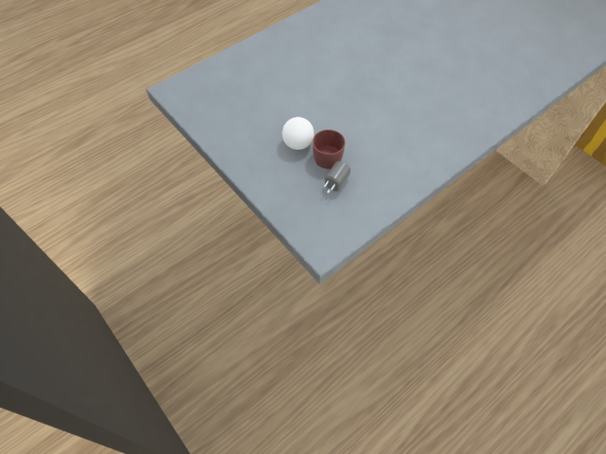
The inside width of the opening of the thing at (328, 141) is 5.3 centimetres.
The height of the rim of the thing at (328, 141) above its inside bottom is 3.7 centimetres.
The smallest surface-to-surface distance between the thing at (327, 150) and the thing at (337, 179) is 0.5 centimetres.
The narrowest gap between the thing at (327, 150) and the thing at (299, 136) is 0.6 centimetres.
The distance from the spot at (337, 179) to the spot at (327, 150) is 8.9 centimetres.
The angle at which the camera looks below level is 59 degrees.
